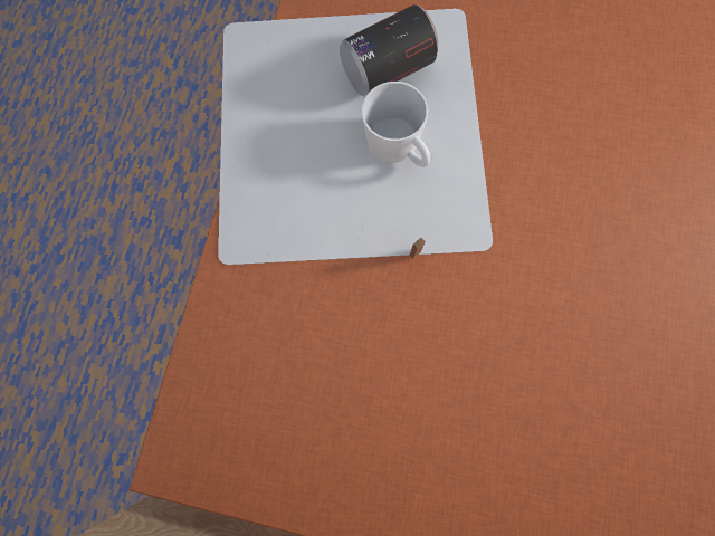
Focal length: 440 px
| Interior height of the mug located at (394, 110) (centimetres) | 6.6 cm |
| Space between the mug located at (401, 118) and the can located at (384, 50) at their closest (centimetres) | 2.0 cm |
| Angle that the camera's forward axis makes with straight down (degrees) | 13° |
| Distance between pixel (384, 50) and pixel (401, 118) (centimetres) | 8.7 cm |
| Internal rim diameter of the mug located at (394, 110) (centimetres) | 7.4 cm |
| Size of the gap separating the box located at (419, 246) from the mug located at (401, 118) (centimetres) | 9.5 cm |
